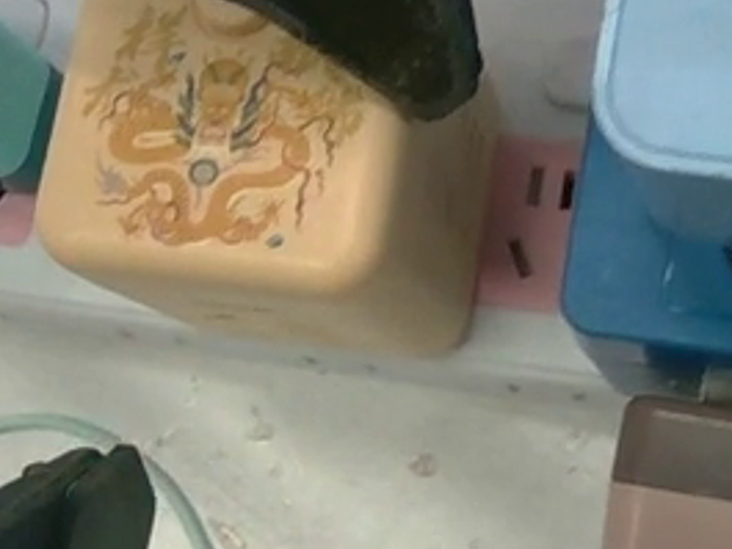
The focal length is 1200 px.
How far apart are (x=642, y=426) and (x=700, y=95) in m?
0.065

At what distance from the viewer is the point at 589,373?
213 mm

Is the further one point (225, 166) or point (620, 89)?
point (225, 166)

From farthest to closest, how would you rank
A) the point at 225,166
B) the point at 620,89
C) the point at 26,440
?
the point at 26,440
the point at 225,166
the point at 620,89

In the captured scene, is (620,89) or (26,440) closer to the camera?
(620,89)

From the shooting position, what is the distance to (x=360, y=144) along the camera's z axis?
17.3 cm

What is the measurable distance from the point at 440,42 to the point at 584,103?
0.257 feet

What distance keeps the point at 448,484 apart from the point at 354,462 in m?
0.021

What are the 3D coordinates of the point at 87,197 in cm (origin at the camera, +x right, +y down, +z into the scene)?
(-4.1, -1.1, 18.3)

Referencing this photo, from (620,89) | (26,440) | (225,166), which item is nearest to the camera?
(620,89)

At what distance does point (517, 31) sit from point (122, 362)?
11.4 centimetres

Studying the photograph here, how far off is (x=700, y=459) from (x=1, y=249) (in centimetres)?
15.5

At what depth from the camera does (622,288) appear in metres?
0.155

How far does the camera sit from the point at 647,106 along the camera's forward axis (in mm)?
116

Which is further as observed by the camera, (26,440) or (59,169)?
(26,440)

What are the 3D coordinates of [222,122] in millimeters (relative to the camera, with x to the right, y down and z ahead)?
(-20, -22, 180)

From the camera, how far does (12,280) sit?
0.253m

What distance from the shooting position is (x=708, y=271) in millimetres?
148

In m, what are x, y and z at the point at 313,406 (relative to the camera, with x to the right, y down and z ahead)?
(-0.010, 0.028, 0.258)

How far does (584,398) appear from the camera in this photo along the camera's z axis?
0.241 meters

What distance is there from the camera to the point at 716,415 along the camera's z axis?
0.538ft

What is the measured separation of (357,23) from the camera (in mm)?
157

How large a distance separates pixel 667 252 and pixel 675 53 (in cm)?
4.3
